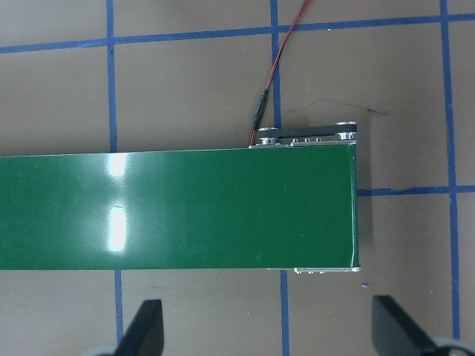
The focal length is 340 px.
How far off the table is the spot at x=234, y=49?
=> 0 mm
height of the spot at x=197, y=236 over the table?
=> 68 mm
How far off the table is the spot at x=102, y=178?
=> 68 mm
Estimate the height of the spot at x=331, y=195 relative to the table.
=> 68 mm
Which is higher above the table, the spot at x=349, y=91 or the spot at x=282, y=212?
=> the spot at x=282, y=212
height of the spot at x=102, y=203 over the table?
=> 68 mm
